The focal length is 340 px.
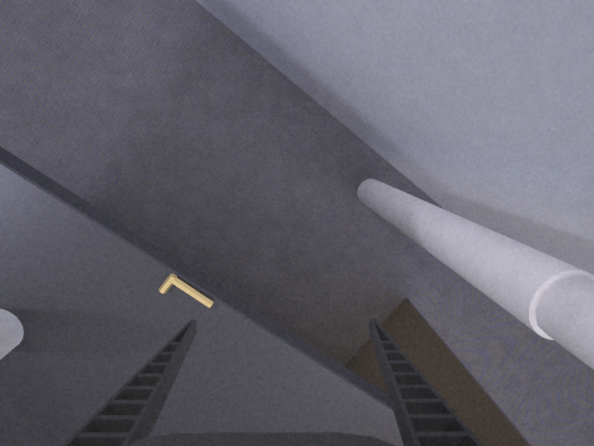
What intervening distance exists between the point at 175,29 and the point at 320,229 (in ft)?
2.492

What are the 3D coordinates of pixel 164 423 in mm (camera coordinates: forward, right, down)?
(412, -161, 243)

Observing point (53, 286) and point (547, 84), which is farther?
point (53, 286)

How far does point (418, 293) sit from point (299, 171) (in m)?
0.642

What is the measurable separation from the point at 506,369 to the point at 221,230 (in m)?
1.281

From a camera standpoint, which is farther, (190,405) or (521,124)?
(190,405)

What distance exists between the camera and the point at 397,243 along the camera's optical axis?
47.96 inches

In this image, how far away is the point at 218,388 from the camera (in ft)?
1.330

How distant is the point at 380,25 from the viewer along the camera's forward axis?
375mm

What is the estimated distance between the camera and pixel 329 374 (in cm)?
41.2

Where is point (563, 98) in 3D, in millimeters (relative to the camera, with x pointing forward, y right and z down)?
(276, 217, -101)

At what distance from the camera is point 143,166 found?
108.5 cm

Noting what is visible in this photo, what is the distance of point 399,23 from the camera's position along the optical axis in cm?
34.6

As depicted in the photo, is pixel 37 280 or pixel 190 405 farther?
pixel 190 405

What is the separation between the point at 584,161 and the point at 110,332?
20.63 inches

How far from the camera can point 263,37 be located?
2.658 feet

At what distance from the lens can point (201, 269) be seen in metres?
1.187
